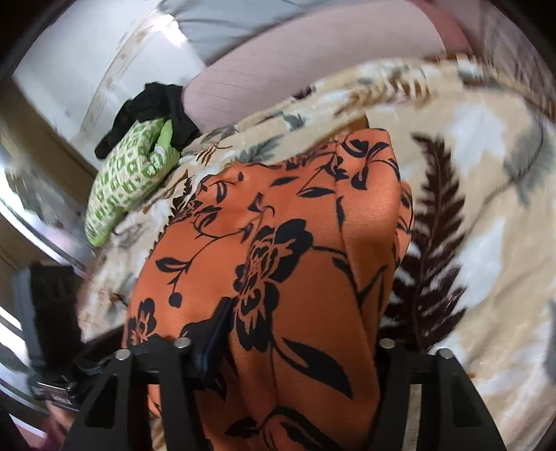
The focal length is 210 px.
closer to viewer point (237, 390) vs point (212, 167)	point (237, 390)
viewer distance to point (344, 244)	8 cm
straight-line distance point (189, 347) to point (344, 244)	7 cm
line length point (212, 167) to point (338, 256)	35 cm
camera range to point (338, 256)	8 cm
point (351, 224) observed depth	8 cm
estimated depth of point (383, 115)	21 cm
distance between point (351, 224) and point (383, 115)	22 cm
